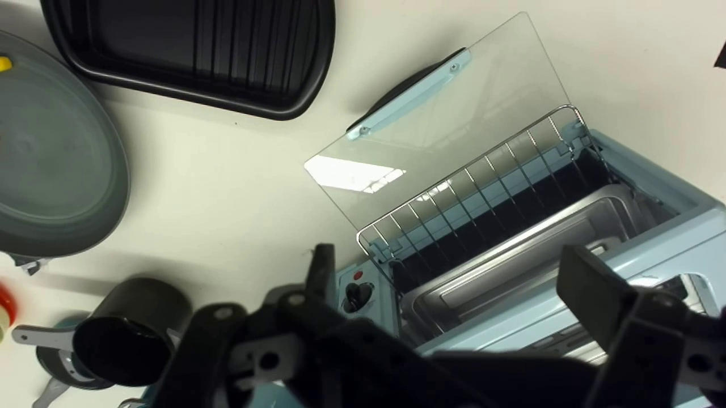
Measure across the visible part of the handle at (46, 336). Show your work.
Physical size ≈ 6.6 cm
Endpoints: (12, 333), (72, 339)
Apparent size = √((72 − 12)² + (339 − 333)²) = 60 px
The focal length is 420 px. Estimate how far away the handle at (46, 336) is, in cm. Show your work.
Depth = focal length × physical size ÷ apparent size = 420 × 6.6 ÷ 60 = 46.2 cm
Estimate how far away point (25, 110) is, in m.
0.436
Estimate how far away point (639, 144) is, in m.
0.453
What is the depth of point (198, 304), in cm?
56.1
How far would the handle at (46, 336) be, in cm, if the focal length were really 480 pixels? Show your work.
Depth = focal length × physical size ÷ apparent size = 480 × 6.6 ÷ 60 = 52.8 cm
